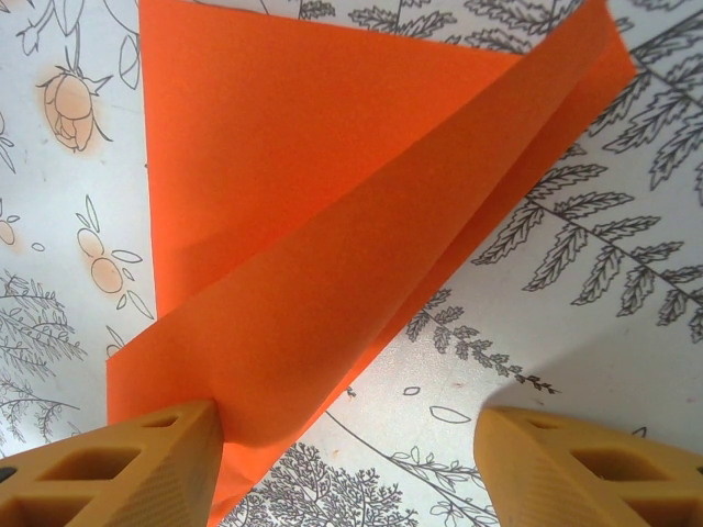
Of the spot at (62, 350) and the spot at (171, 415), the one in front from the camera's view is the spot at (171, 415).
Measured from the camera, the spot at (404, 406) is 3.8 inches away.
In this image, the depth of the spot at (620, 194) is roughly 2.5 inches.
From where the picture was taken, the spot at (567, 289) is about 2.9 inches away.
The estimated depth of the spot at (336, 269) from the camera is 3.0 inches.
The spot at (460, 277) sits 3.1 inches from the camera.
